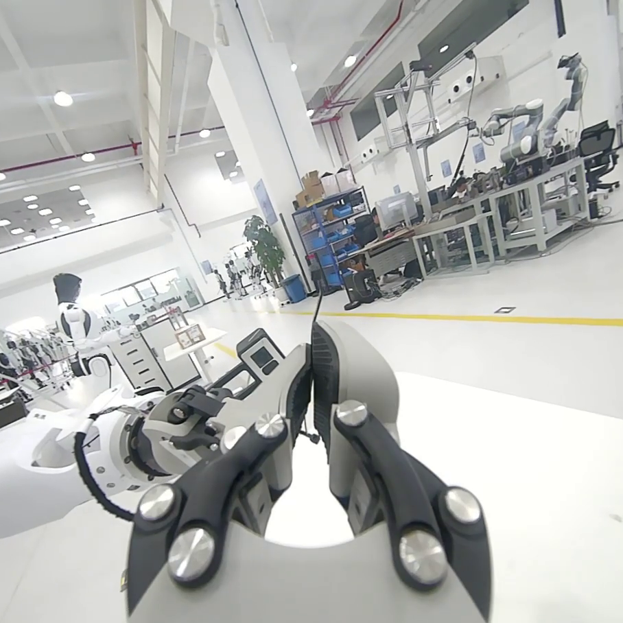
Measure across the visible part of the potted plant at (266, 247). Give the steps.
Actual size ≈ 117.4 cm
Edge pixels: (249, 219), (283, 275)
Size in the image = √((283 - 249)² + (275 - 219)²) = 66 px
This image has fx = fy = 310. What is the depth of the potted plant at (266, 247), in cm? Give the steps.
Distance = focal length · actual size / size in the image = 310 · 117.4 / 66 = 551.4 cm
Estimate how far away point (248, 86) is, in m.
4.042
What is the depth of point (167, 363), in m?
3.402
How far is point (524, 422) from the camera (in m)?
0.525
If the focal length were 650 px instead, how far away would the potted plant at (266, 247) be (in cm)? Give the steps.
Distance = focal length · actual size / size in the image = 650 · 117.4 / 66 = 1156.2 cm
